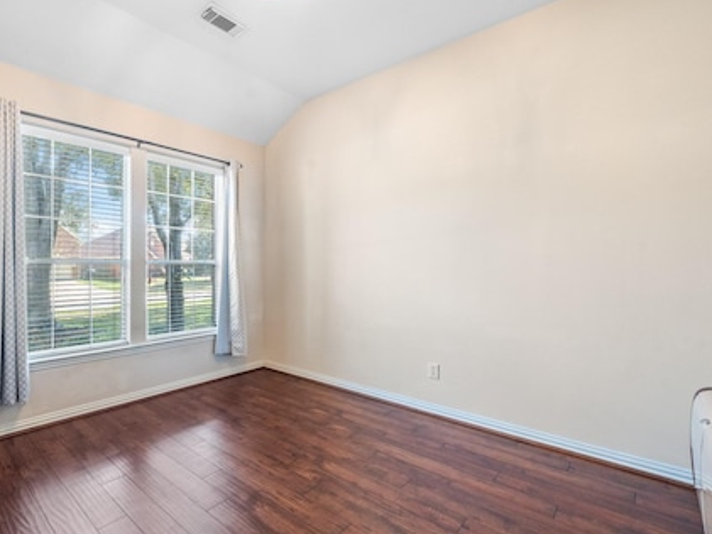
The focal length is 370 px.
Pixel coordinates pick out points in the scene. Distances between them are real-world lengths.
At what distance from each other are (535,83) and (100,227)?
3309 mm

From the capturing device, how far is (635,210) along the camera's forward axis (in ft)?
8.17

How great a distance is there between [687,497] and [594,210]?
1.53 meters

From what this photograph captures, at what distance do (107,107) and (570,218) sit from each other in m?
3.40

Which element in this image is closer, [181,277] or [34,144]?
[34,144]

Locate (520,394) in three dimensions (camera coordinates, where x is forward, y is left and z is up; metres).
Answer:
(2.80, -1.02, -0.85)

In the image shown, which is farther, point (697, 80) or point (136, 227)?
point (136, 227)

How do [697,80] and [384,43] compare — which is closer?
[697,80]

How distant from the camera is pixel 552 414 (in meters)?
2.70

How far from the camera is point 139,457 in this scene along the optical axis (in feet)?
6.71

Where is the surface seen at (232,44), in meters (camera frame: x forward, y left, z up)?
(2.71, 0.98, 1.71)

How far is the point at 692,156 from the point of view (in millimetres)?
2369

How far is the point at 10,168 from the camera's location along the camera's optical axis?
201cm

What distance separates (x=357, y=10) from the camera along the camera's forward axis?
8.23 feet

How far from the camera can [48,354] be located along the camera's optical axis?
232cm

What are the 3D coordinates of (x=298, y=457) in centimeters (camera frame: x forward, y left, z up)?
(224, 39, -115)

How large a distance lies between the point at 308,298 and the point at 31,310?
2.36 m

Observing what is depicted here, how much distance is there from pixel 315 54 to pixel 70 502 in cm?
334

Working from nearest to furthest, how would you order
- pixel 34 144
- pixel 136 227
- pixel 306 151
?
1. pixel 34 144
2. pixel 136 227
3. pixel 306 151

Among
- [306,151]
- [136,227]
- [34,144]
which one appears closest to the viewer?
[34,144]

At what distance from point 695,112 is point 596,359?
55.9 inches

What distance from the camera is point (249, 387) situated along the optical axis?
3389mm

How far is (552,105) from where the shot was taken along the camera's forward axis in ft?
8.76
